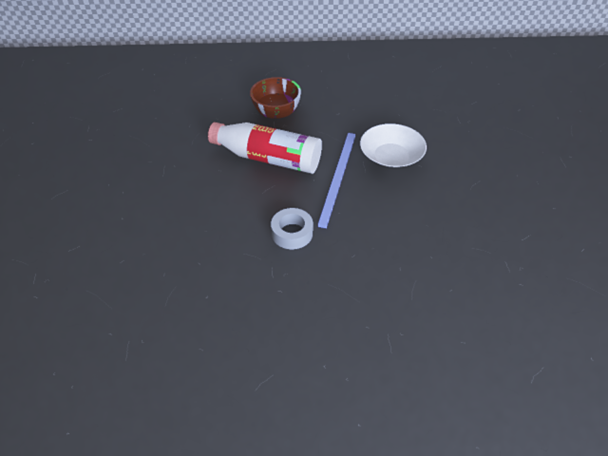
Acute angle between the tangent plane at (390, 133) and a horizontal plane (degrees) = 42 deg
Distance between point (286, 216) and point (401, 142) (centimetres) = 22.3 cm
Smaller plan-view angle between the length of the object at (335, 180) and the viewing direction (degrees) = 15 deg
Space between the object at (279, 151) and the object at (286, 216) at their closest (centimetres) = 7.3 cm
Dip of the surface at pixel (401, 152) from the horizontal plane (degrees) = 1 deg
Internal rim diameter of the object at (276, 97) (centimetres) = 7.1 cm
